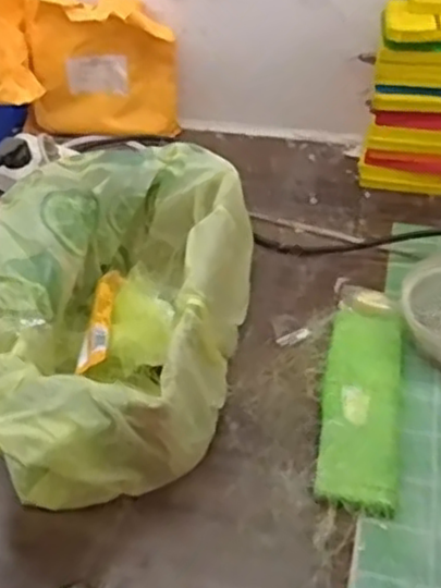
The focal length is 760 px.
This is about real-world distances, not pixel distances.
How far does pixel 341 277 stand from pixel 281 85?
0.251 m

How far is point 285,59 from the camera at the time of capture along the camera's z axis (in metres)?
0.819

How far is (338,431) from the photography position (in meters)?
0.597

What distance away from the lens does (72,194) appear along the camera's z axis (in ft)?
2.068

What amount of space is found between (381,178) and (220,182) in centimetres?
22.8

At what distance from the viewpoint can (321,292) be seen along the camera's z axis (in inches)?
28.16

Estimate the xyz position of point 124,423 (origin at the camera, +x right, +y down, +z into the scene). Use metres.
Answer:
(-0.065, 0.087, 0.520)

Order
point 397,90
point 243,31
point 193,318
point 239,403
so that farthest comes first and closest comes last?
1. point 243,31
2. point 397,90
3. point 239,403
4. point 193,318

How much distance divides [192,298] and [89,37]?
374mm

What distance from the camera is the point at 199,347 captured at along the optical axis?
570 mm

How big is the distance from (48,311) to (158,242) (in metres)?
0.132

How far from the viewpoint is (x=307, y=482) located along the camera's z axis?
1.884 feet

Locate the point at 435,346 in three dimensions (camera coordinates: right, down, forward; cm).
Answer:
(17.2, 4.1, 63.9)

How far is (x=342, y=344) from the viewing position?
65.5 centimetres

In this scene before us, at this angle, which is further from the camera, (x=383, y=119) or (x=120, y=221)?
(x=383, y=119)

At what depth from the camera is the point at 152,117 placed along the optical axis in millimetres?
867

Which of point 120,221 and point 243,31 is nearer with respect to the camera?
point 120,221

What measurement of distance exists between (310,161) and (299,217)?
0.103 m

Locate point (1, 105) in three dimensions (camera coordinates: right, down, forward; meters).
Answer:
(-0.238, -0.205, 0.797)

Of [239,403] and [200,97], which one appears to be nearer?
[239,403]

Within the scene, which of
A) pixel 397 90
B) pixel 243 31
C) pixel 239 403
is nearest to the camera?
pixel 239 403

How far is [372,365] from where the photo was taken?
63.8cm

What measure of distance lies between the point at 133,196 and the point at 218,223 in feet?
0.258
